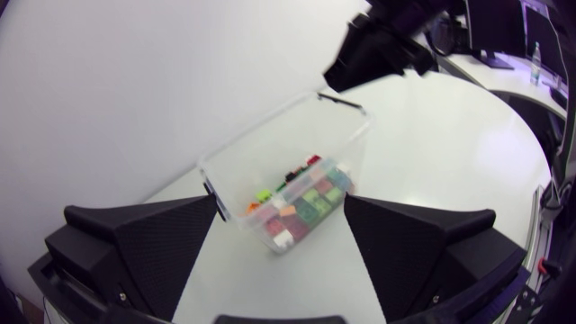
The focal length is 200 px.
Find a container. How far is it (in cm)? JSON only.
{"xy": [310, 133], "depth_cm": 47.4}
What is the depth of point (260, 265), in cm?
34.4
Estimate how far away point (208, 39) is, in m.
0.520
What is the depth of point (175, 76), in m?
0.512
